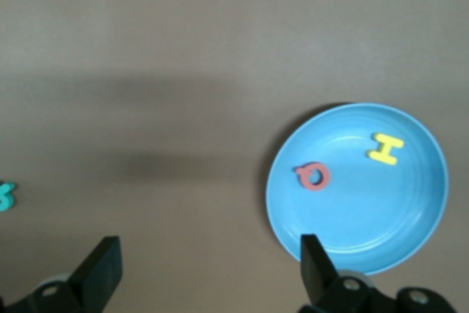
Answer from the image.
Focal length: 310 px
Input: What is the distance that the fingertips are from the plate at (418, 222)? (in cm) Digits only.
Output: 28.9
